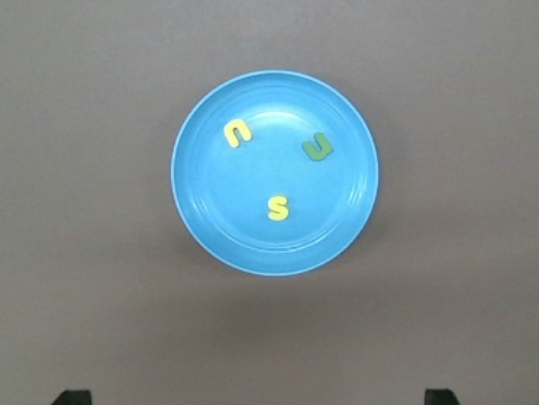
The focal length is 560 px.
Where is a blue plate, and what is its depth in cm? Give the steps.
Location: (207, 198)
Edge pixels: (171, 173), (378, 173)
Apparent size = 378 - 171 = 207 px
Real size ≈ 19.7 cm
Distance = focal length * real size / apparent size = 560 * 19.7 / 207 = 53.3 cm
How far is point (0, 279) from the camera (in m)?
0.569
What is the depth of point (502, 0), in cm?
53.8
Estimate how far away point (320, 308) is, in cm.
58.1
